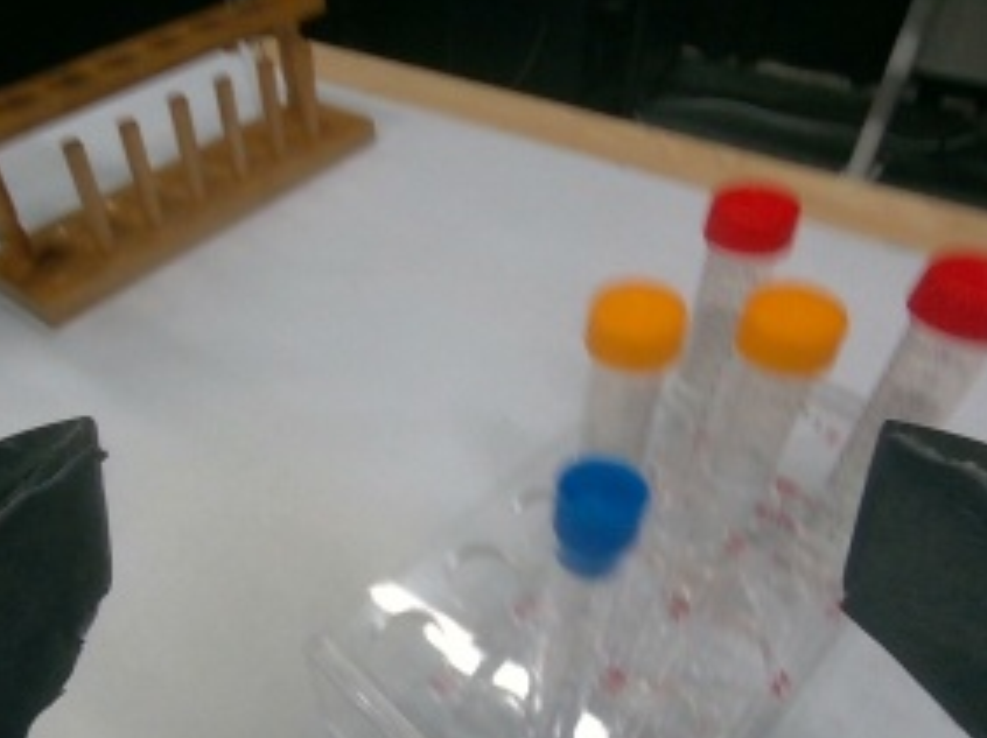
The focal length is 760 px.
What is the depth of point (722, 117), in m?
1.830
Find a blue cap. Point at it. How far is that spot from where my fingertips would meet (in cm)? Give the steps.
Where the fingertips would meet: pixel (457, 449), depth ~ 11.2 cm
Blue cap: pixel (603, 498), depth ~ 13.1 cm
Forward = object depth - fingertip depth = 13.1 - 11.2 = 1.9 cm
Right of the fingertips ~ 2.7 cm
Down from the fingertips ~ 1.0 cm
Total distance = sqrt(forward**2 + right**2 + down**2) = sqrt(1.9**2 + 2.7**2 + 1.0**2) = 3.4 cm
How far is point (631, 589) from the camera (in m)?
0.174
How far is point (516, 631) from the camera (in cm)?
16.8
